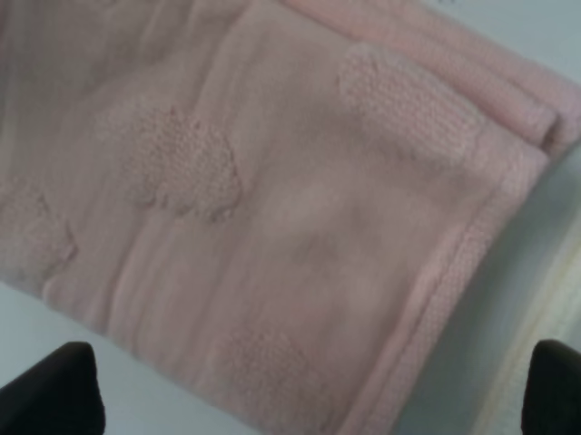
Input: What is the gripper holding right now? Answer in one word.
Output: Nothing
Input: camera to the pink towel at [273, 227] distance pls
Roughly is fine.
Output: From where the picture was taken, the pink towel at [273, 227] is about 154 millimeters away.
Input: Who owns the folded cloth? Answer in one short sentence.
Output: I can't tell who owns it from the photo.
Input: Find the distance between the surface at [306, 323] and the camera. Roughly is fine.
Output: From the lens, the surface at [306, 323] is about 154 millimeters away.
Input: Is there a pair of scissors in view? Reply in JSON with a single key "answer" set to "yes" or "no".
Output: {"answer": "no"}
